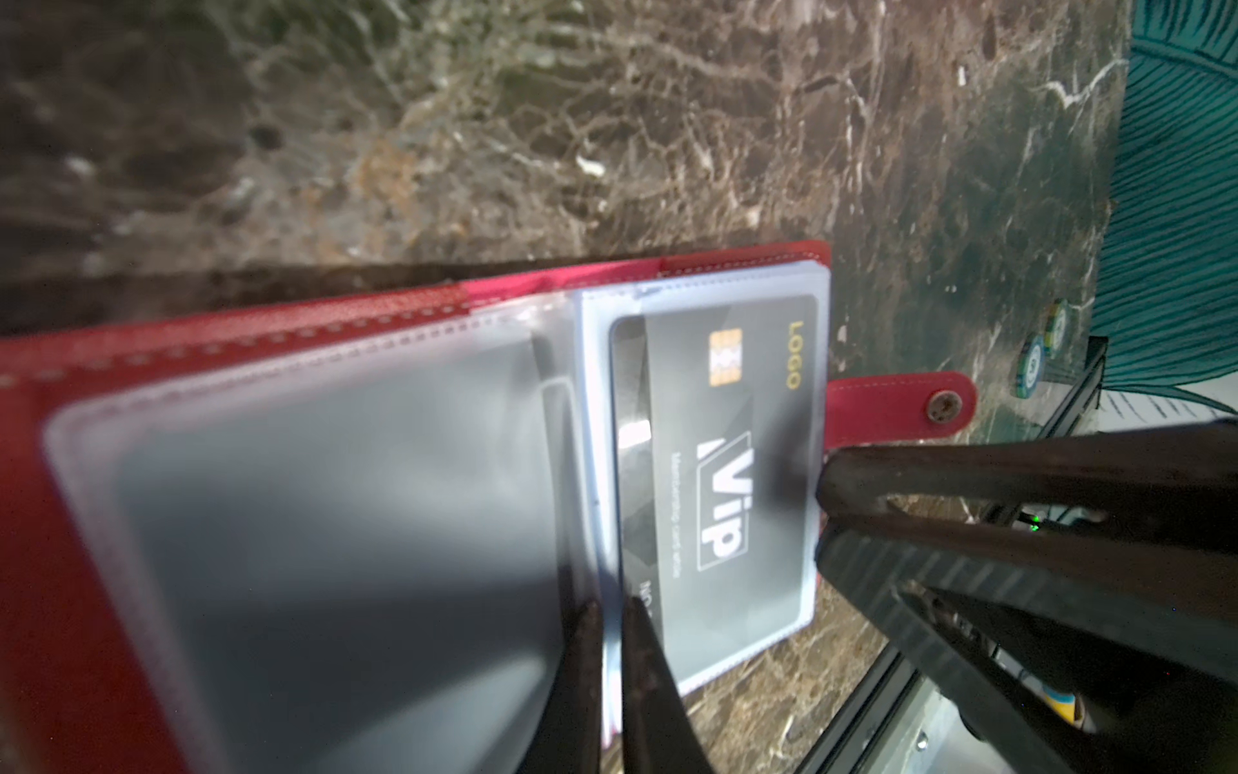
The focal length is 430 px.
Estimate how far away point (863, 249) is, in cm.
14.5
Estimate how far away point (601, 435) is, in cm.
8.1
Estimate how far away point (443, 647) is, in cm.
7.0
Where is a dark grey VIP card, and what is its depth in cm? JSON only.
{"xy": [716, 369], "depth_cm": 9.1}
